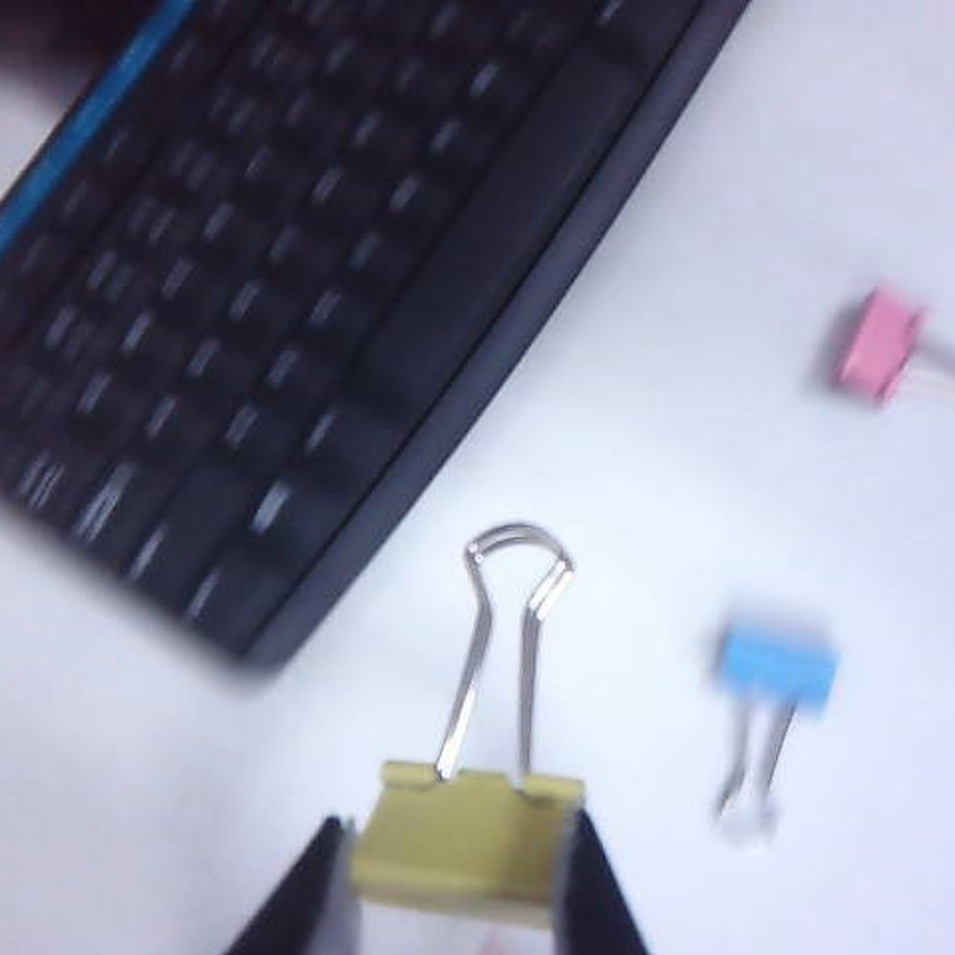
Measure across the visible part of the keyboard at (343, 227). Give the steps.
Real size ~ 14.0 cm
Endpoints: (116, 58), (518, 357)
Size in pixels = sqrt((518 - 116)**2 + (357 - 58)**2) = 501 px
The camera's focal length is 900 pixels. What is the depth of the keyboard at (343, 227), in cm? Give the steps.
Depth = focal length * real size / size in pixels = 900 * 14.0 / 501 = 25.1 cm
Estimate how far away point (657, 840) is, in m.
0.217
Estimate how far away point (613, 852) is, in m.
0.218
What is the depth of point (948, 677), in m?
0.213
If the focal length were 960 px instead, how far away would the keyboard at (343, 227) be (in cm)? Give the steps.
Depth = focal length * real size / size in pixels = 960 * 14.0 / 501 = 26.8 cm
